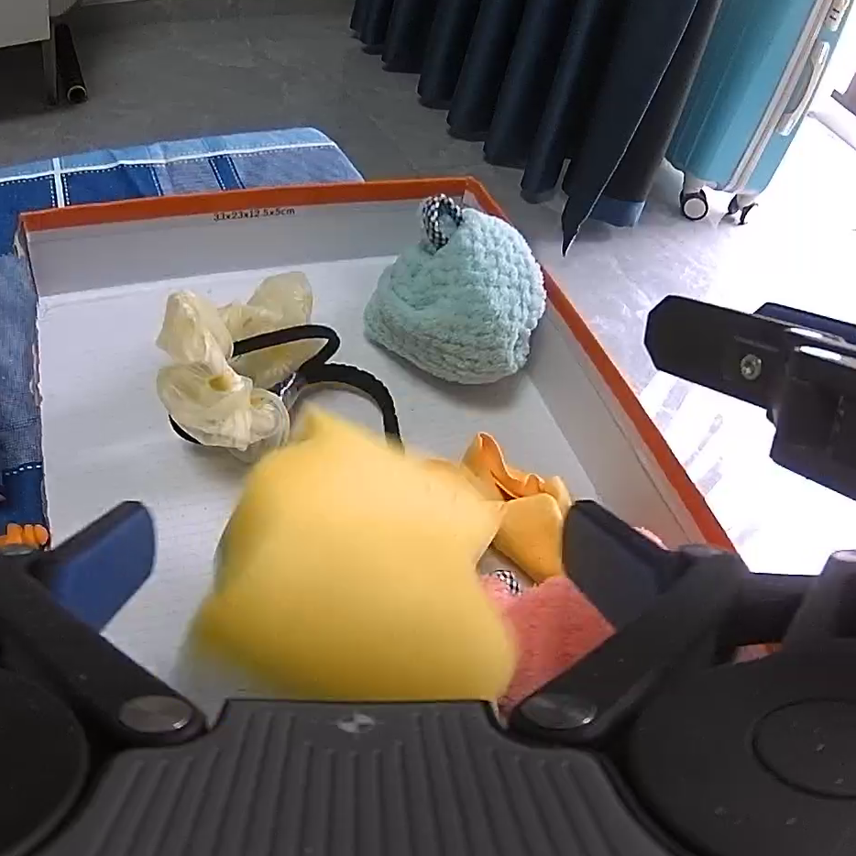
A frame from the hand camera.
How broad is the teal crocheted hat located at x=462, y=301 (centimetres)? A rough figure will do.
6 centimetres wide.
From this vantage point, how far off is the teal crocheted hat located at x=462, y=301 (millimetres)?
268 millimetres.
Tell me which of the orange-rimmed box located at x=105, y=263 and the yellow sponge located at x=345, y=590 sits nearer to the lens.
the yellow sponge
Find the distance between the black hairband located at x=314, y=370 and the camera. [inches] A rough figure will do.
It's roughly 11 inches from the lens.
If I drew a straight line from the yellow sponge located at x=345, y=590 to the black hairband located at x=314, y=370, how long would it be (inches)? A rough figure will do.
Straight line: 7 inches.
